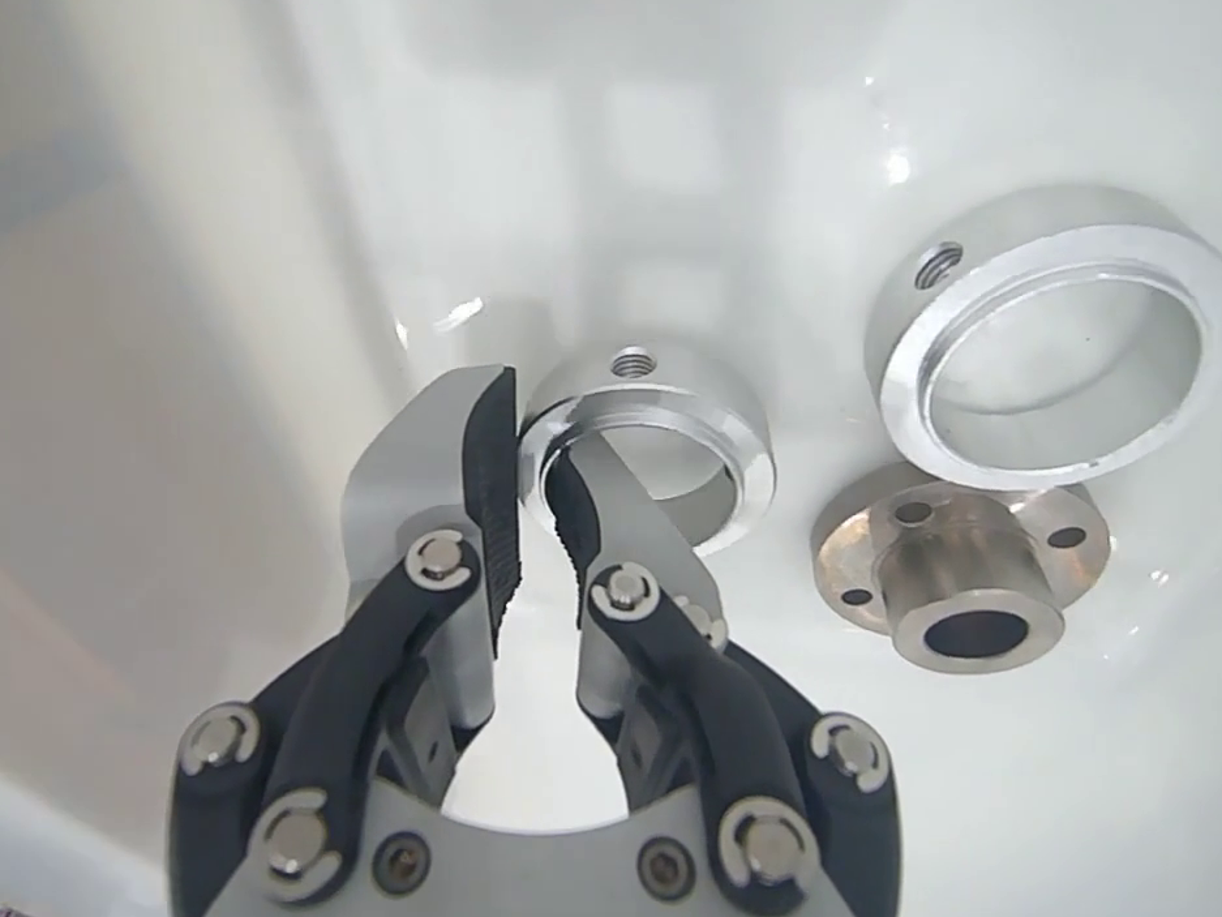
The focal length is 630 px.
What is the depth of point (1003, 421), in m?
0.110
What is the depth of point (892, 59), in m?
0.081
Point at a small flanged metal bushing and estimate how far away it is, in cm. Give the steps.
Pixel: (967, 577)
Edges: (812, 552), (1086, 589)
Size in pixels = sqrt((1086 - 812)^2 + (589 - 552)^2) = 276 px
True size ≈ 5.4 cm
Distance from the camera = focal length * true size / size in pixels = 630 * 5.4 / 276 = 12.3 cm
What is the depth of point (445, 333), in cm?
12.6
